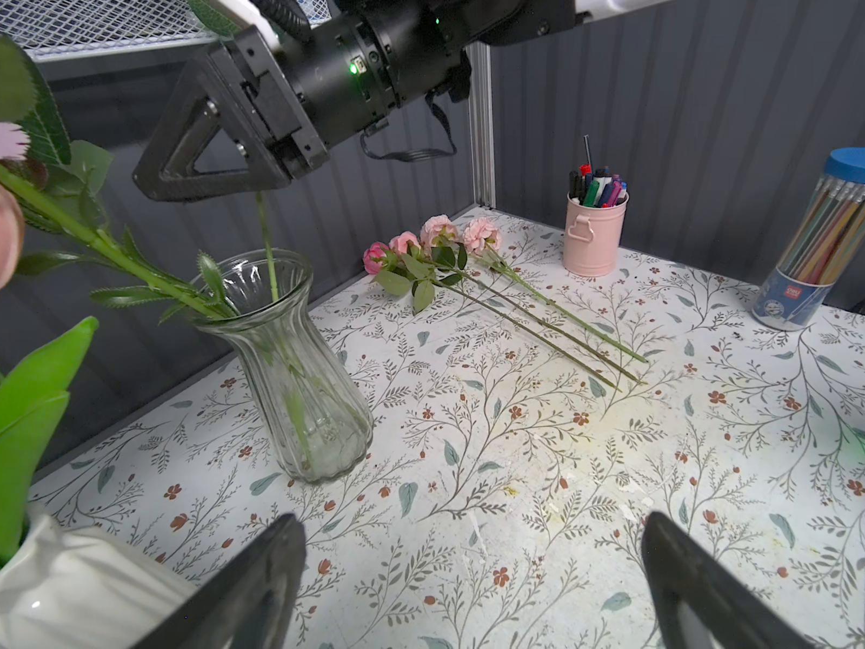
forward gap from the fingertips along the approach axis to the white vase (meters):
0.051
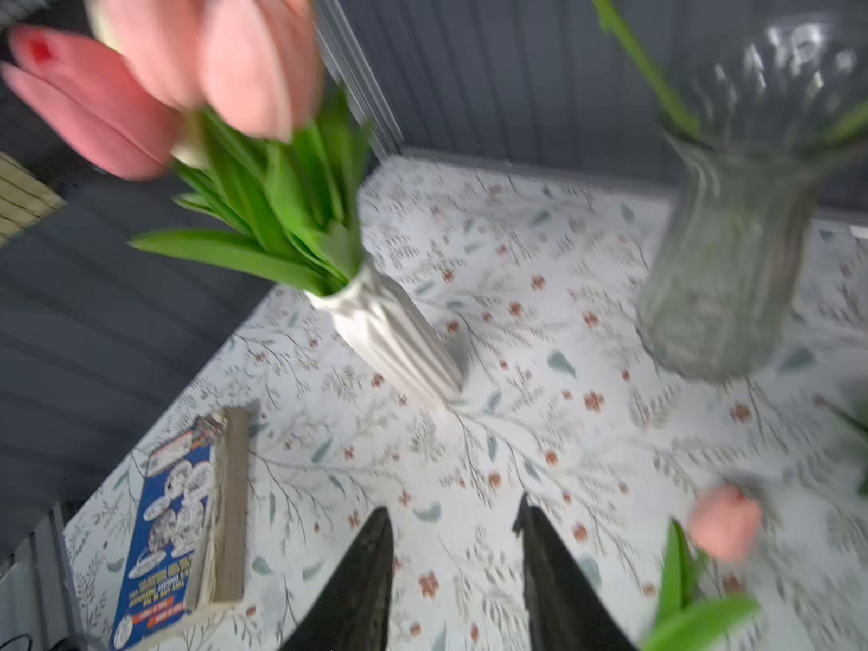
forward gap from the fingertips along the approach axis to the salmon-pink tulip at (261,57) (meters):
0.057
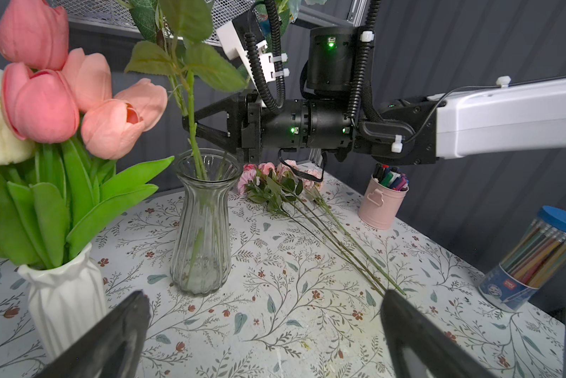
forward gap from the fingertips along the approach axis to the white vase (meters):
0.079
